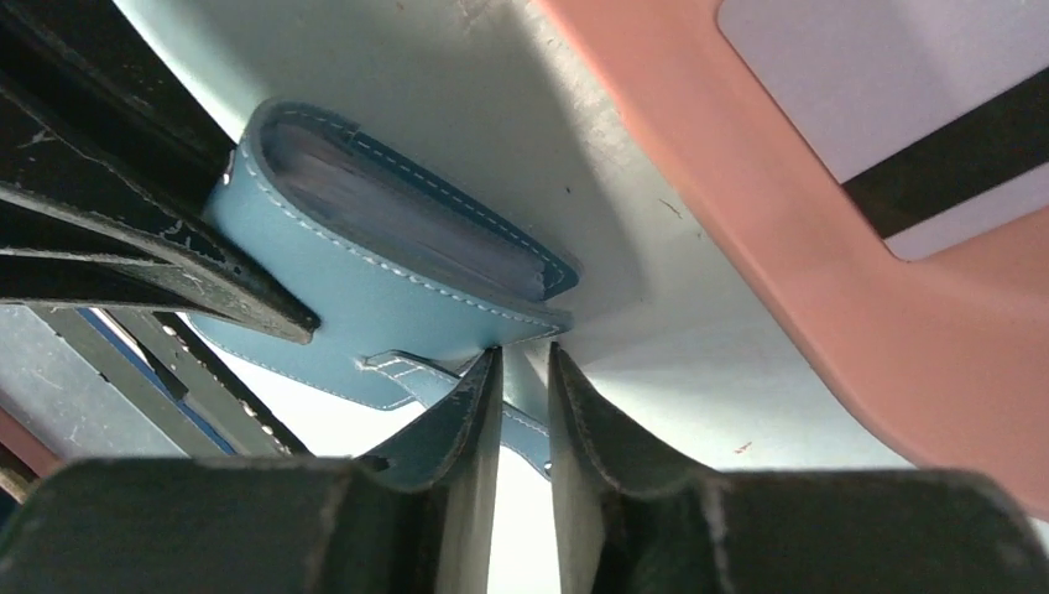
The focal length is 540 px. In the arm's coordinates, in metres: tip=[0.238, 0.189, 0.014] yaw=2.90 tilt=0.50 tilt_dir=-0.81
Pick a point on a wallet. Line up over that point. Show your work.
Wallet: at (424, 279)
Where the gripper would land: (528, 349)
Error right in the image ≈ -0.010 m
Error up in the image ≈ 0.040 m
Image right, in the arm's axes = (cos(yaw), sin(yaw)) = (cos(2.90), sin(2.90)) = (-0.971, 0.239)
Image up, in the arm's axes = (-sin(yaw), cos(yaw)) = (-0.239, -0.971)
Move = error right × image right + error up × image up = -0.010 × (-0.971, 0.239) + 0.040 × (-0.239, -0.971) = (0.000, -0.041) m
New position = tip + move = (0.238, 0.189) + (0.000, -0.041) = (0.238, 0.148) m
Length of the move = √(0.000² + (-0.041)²) = 0.041 m
Lined up already (within 0.02 m)? 0.041 ≥ 0.02, so no
